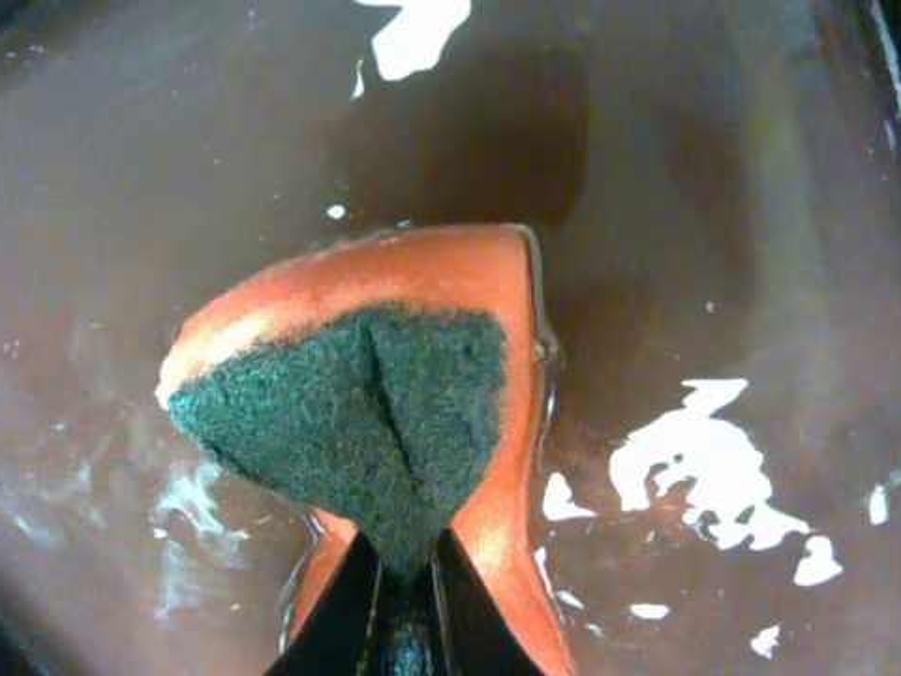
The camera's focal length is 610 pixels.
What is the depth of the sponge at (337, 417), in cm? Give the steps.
Actual span ≈ 3.3 cm
Edges: (288, 496), (408, 307)
Span in the image = √((408 − 288)² + (496 − 307)²) = 224 px
Depth = focal length × actual span ÷ span in the image = 610 × 3.3 ÷ 224 = 9.0 cm
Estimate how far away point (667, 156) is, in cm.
8.7
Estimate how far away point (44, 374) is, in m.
0.107
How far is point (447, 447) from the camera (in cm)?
8.4
